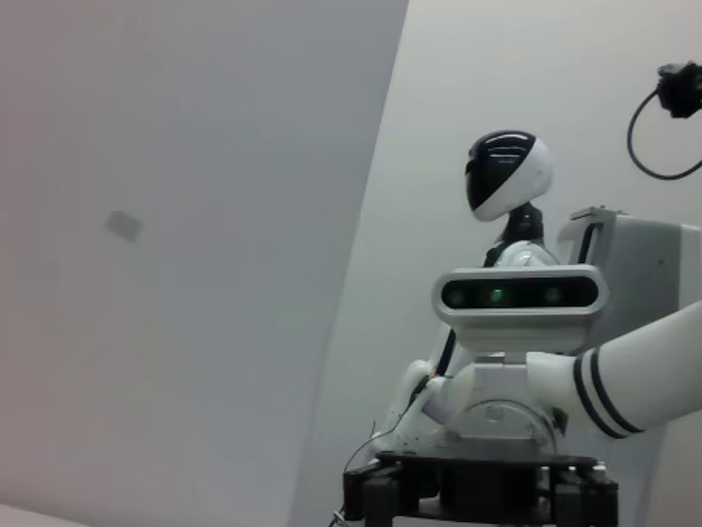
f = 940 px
Between the spot at pixel [523, 22] and the spot at pixel [115, 168], the one that comes first in depth is the spot at pixel [115, 168].
Seen from the camera, of the spot at pixel [326, 146] and the spot at pixel [588, 200] the further one is the spot at pixel [588, 200].
Measured from the camera, the closer of the spot at pixel [189, 0] and the spot at pixel [653, 202] is the spot at pixel [189, 0].
